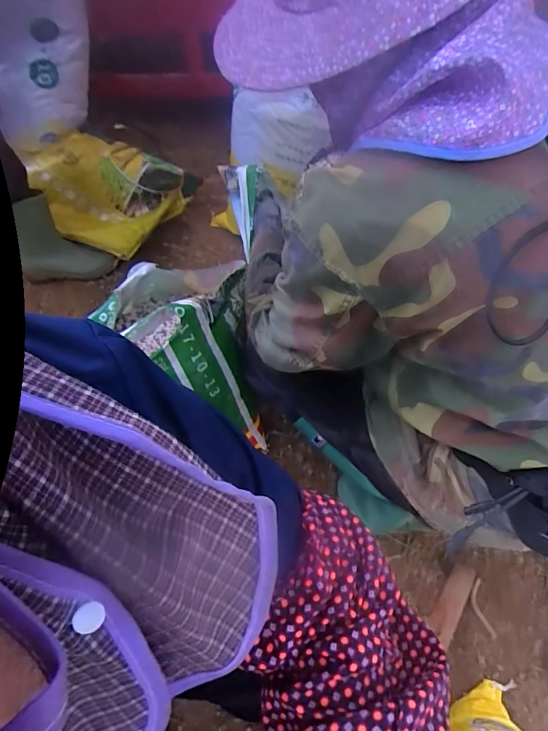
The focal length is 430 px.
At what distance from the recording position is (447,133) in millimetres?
325

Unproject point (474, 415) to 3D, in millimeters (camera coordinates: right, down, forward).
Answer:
(215, 53, 460)

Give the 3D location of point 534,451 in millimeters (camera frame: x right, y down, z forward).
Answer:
(268, 89, 443)

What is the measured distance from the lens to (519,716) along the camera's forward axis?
2.144 feet

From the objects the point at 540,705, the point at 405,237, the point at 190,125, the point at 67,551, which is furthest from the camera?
the point at 190,125

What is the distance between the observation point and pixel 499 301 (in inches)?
14.40

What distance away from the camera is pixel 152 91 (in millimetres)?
1198

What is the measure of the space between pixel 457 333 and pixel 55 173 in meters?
1.068

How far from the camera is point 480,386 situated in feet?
1.428

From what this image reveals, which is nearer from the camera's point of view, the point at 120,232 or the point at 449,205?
the point at 449,205

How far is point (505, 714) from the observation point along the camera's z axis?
2.103ft

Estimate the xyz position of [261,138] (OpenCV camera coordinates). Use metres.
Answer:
(-0.026, -0.460, 0.871)

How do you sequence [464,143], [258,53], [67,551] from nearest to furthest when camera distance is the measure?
1. [67,551]
2. [464,143]
3. [258,53]

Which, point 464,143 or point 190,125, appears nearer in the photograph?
point 464,143

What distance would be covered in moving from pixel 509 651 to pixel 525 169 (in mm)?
737

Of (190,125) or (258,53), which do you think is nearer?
(258,53)

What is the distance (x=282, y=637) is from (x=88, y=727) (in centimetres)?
12.0

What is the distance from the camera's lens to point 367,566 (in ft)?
1.020

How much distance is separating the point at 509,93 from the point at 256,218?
469mm

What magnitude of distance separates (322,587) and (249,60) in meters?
0.456

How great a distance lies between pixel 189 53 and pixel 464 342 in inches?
40.61

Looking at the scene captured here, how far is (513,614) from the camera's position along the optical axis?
2.364ft

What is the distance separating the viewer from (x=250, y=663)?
0.279 metres
